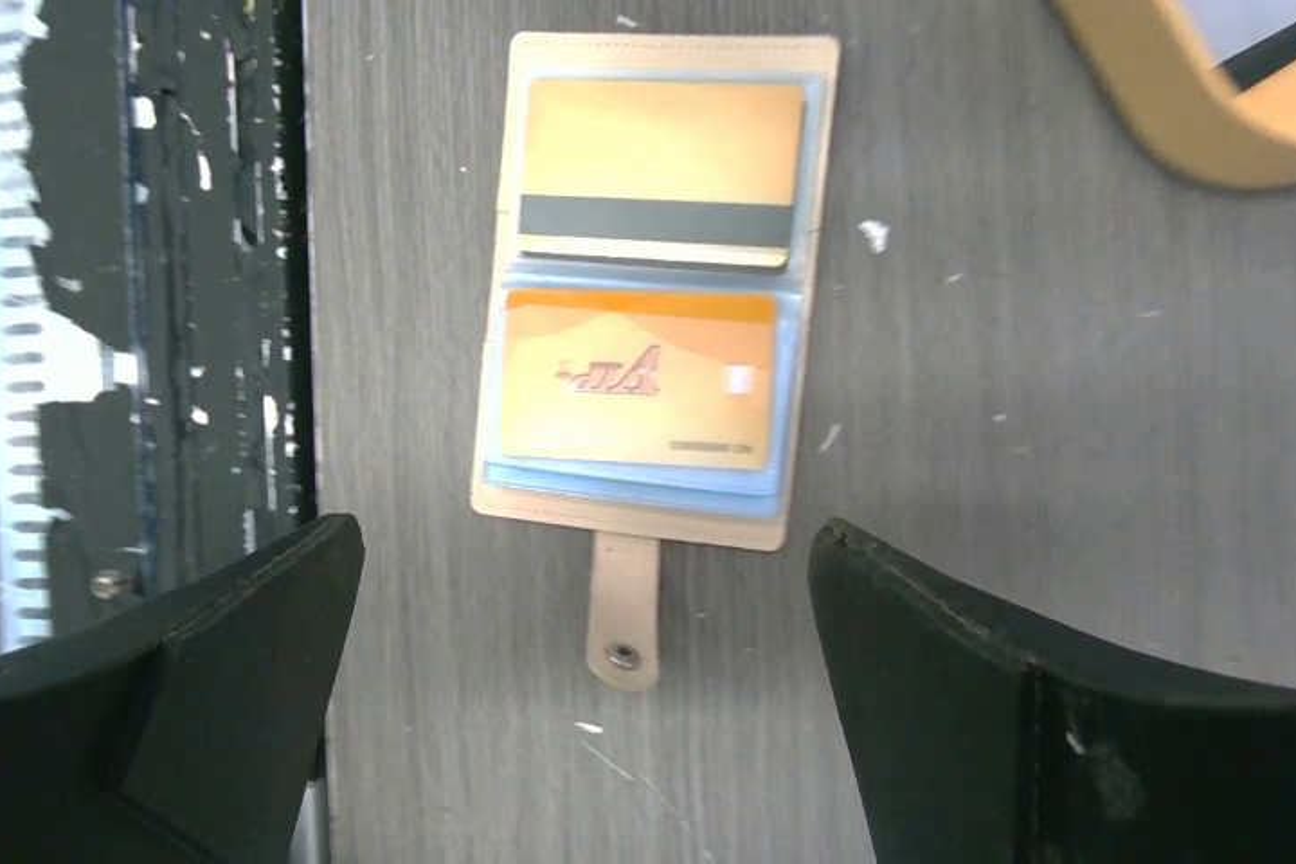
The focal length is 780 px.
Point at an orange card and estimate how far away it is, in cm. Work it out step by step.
Location: (638, 368)
Opposite edges: (502, 369), (772, 382)
Apparent size = √((772 - 502)² + (382 - 369)²) = 270 px
Real size ≈ 8.5 cm
Distance from the camera = focal length · real size / apparent size = 780 · 8.5 / 270 = 24.6 cm
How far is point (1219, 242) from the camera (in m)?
0.223
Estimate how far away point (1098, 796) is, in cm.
6.5
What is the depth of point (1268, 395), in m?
0.222
